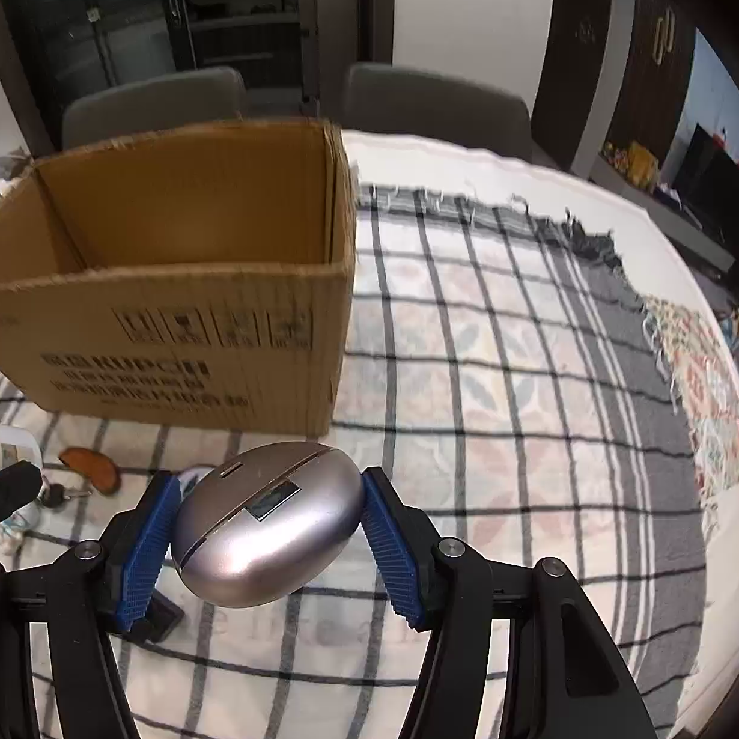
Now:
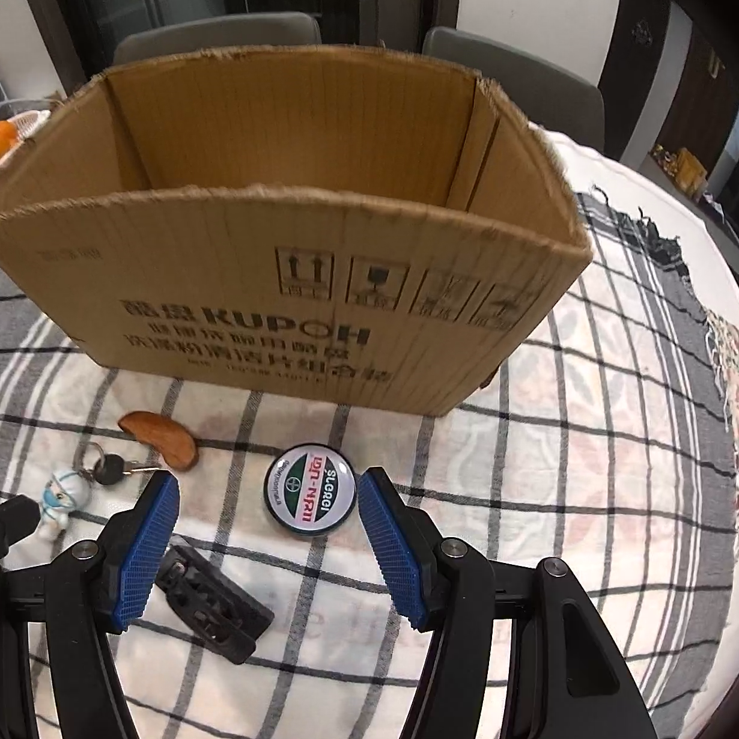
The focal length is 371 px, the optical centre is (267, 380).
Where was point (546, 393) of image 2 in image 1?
[439, 405]
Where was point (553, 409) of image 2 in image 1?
[447, 419]
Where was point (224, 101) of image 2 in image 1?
[125, 184]
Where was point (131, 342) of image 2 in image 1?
[57, 387]
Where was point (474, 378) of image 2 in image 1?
[317, 395]
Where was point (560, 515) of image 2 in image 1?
[461, 519]
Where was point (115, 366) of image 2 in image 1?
[56, 410]
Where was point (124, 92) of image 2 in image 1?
[51, 180]
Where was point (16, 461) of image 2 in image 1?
out of view
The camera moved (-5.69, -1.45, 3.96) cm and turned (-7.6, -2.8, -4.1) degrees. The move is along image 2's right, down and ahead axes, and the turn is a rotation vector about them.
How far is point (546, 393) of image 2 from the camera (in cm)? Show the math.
In image 1: (439, 405)
Lens distortion: too large to triangulate
Depth by eye ≈ 20.3 cm
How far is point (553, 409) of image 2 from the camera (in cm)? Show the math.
In image 1: (447, 419)
Lens distortion: too large to triangulate
Depth by eye ≈ 19.8 cm
